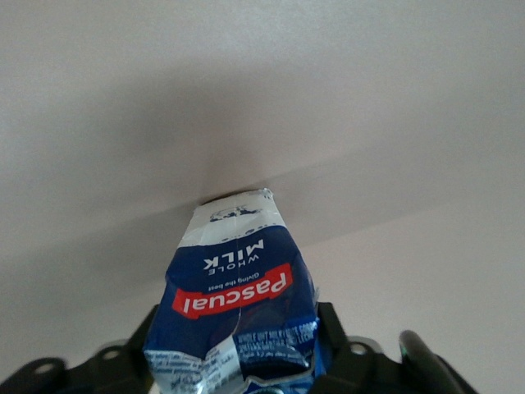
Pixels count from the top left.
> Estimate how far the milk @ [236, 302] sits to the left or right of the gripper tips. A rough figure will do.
Left 1 millimeter
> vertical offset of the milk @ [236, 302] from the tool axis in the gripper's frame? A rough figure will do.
Up 21 millimeters
